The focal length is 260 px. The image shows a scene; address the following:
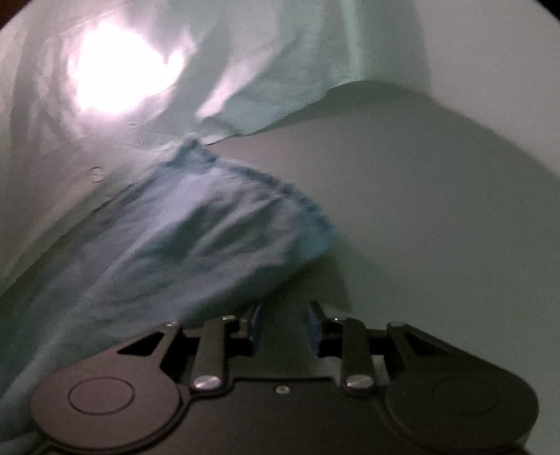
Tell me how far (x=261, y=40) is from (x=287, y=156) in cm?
16.9

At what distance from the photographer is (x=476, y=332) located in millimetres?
116

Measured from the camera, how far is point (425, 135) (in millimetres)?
236

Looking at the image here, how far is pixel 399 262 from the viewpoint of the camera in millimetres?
159

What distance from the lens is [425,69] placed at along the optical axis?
10.09 inches

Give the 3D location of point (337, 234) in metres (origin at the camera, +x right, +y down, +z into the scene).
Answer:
(0.039, -0.007, 0.186)

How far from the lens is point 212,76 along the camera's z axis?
0.29 m

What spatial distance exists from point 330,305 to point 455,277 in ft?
0.28

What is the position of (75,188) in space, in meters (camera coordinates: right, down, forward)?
(-0.330, -0.088, 0.303)

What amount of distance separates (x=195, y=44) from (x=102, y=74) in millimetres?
132

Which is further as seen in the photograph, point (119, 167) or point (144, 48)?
point (119, 167)

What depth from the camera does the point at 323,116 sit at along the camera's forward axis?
1.012 ft

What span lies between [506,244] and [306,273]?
15.5 centimetres

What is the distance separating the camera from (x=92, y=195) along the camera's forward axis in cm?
32.4

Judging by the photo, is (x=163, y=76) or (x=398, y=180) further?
(x=163, y=76)

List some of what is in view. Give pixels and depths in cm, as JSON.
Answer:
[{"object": "pale cloth", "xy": [245, 70], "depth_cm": 28.0}]

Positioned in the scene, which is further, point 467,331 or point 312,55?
point 312,55

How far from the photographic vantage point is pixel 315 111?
1.065 feet
